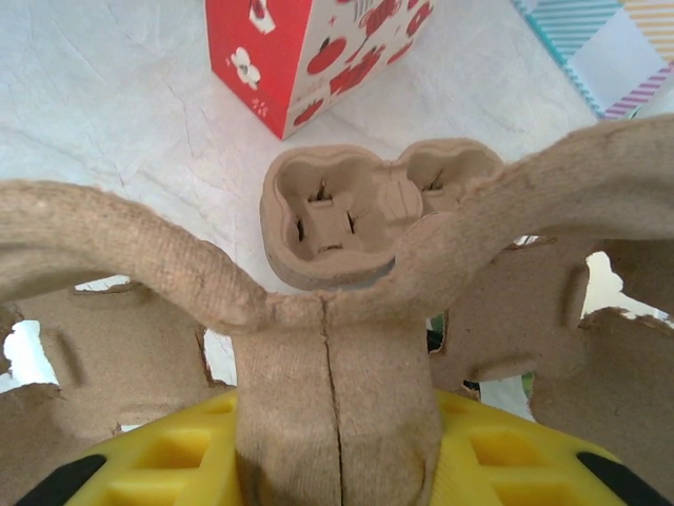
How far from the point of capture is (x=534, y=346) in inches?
3.94

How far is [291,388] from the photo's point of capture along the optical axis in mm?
62

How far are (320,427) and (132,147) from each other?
1.290 ft

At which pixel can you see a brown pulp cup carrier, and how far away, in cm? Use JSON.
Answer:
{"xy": [337, 358], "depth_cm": 6.2}

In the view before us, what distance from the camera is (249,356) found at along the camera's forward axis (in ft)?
0.206

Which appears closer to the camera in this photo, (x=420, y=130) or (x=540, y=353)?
(x=540, y=353)

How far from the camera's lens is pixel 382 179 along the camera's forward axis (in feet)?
1.099

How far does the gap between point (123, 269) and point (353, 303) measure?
34 mm

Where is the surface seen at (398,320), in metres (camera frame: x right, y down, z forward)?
(0.010, 0.010, 0.063)

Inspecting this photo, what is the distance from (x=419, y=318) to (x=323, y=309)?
0.59 inches

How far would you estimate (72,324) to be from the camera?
3.57 inches

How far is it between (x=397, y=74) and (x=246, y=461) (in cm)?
49.1

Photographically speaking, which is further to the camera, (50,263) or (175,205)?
(175,205)

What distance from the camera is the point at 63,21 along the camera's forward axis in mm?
408

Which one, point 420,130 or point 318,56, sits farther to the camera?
point 420,130

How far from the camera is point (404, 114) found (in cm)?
46.6

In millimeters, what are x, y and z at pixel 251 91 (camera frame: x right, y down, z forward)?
(-78, -157, 397)

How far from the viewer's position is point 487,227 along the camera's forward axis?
2.36 inches
